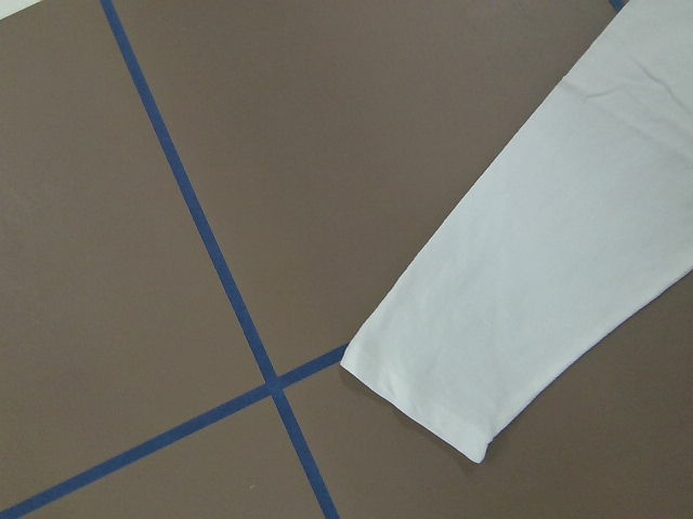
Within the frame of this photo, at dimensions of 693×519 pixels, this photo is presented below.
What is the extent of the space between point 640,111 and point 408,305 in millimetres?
250

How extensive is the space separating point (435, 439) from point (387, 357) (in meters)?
0.071

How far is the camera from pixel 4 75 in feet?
1.462

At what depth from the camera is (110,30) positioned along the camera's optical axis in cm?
44.8

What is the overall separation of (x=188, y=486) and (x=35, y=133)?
0.324 meters

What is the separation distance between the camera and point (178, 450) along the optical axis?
0.388 m

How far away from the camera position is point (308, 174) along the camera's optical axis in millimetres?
418

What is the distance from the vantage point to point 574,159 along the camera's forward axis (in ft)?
1.343

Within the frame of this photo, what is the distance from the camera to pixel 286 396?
1.284 feet

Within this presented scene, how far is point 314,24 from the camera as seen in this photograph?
1.444ft

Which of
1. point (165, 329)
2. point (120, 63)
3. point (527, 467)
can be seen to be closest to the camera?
point (527, 467)

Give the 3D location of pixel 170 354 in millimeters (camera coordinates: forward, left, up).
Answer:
(400, 140, -73)

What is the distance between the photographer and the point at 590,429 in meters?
0.377

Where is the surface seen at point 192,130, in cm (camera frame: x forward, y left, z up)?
(42.9, 13.2, 11.3)

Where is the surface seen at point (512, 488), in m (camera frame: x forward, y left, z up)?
(0.373, -0.123, -0.168)

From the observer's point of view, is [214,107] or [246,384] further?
[214,107]

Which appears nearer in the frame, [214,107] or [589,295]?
[589,295]

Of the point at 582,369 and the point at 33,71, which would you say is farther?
the point at 33,71

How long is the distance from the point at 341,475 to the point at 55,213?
0.317 m

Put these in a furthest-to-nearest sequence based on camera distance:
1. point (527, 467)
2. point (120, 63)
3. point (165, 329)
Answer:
1. point (120, 63)
2. point (165, 329)
3. point (527, 467)

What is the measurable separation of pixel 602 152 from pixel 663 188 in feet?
0.180

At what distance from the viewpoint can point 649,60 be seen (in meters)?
0.420

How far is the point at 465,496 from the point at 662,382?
0.172m
